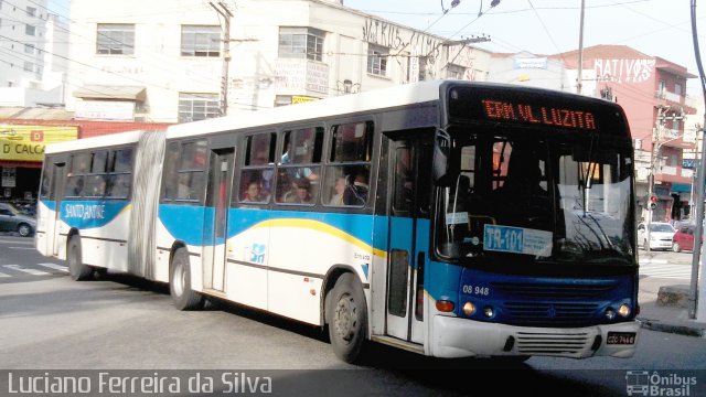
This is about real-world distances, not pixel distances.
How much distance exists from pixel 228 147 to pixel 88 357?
4480 millimetres

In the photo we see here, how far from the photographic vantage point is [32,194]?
4450 centimetres

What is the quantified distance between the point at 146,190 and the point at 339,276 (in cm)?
734

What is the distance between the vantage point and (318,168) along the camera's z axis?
34.0 ft

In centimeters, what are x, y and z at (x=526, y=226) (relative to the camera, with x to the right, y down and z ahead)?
(166, 27, 800)

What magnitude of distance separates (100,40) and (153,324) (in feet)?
116

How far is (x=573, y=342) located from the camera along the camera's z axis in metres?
8.02

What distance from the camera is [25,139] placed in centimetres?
4256

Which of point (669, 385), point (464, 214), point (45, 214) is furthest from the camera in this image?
point (45, 214)

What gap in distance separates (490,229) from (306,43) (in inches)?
1376

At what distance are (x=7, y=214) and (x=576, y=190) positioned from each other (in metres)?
33.8

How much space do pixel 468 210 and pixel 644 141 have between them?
215ft

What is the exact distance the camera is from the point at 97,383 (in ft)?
26.9

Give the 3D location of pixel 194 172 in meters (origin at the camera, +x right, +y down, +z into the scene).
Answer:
(-2.66, -0.44, 14.09)

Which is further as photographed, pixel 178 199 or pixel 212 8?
pixel 212 8

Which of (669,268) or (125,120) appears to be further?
(125,120)

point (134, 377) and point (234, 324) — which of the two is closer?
point (134, 377)

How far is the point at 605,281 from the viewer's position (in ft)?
27.1

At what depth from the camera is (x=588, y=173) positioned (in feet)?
27.6

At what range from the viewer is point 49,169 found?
20.5 metres

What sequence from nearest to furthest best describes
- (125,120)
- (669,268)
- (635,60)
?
(669,268)
(125,120)
(635,60)

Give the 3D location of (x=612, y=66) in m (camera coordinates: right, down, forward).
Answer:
(22.37, -11.35, 72.06)

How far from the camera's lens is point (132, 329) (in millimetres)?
11641
